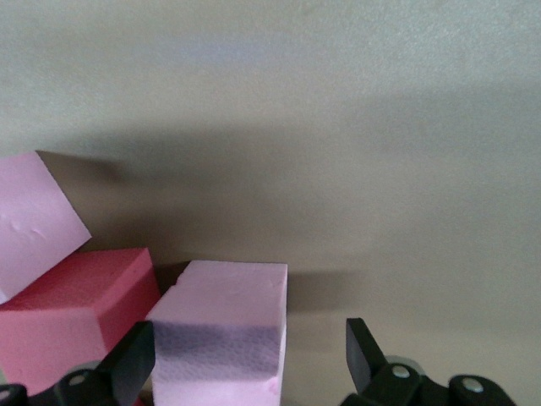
Prompt: The gripper must shift which way to line up with the pale pink block at <42, 230>, left or right?
(a) right
(b) left
Response: b

Prompt: how far do the fingers have to go forward to get to the pale pink block at <42, 230>
Answer in cm.
Response: 1.2 cm

Prompt: In image space from the wrist cam, does the gripper go up or down toward the pale pink block at <42, 230>?
(a) down
(b) up
Response: b

